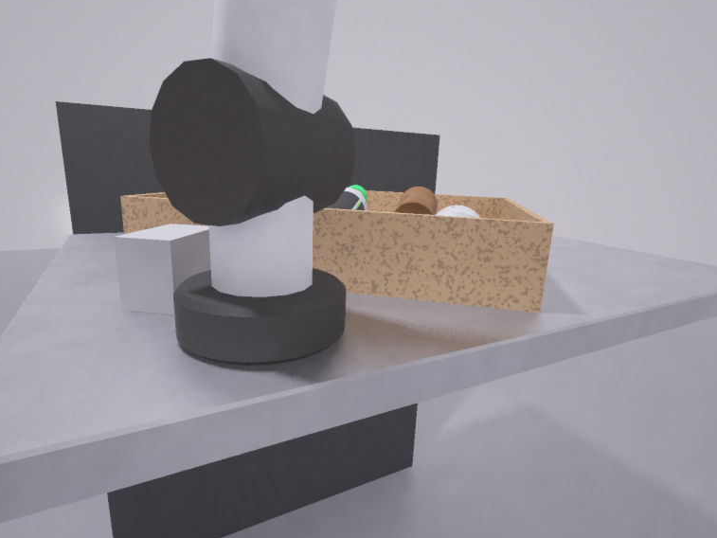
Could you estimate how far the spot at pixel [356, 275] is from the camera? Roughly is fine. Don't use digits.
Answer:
thirty-eight centimetres
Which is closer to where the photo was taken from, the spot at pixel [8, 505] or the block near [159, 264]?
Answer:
the spot at pixel [8, 505]
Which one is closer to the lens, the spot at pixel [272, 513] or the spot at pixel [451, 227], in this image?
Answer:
the spot at pixel [451, 227]
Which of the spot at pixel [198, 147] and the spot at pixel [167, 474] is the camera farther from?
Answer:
the spot at pixel [198, 147]
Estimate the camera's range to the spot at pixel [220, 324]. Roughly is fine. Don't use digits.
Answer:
twenty-three centimetres
